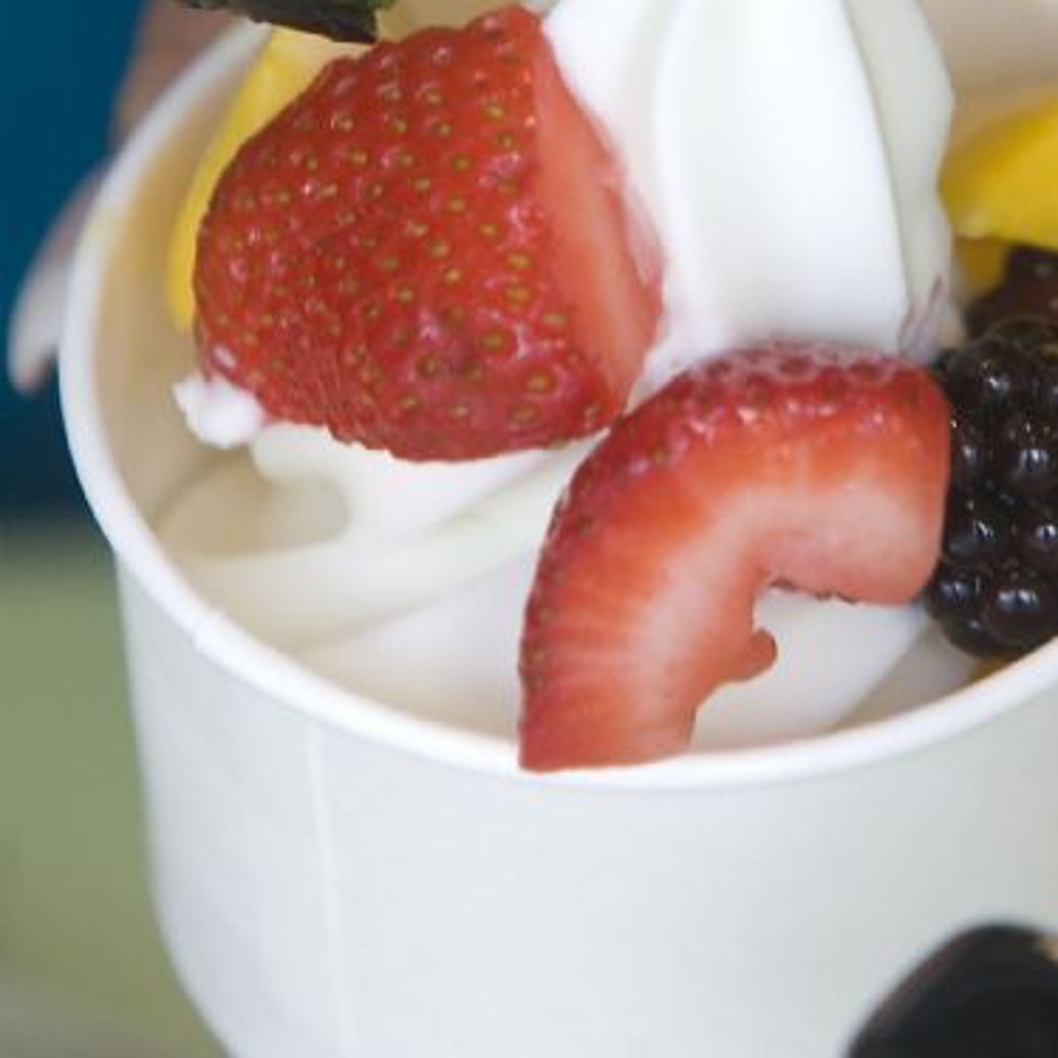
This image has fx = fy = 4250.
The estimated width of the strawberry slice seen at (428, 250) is 2.8 cm.
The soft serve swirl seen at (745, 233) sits 27.1 cm from the camera.
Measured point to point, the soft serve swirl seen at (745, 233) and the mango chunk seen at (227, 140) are 3.7 cm apart.
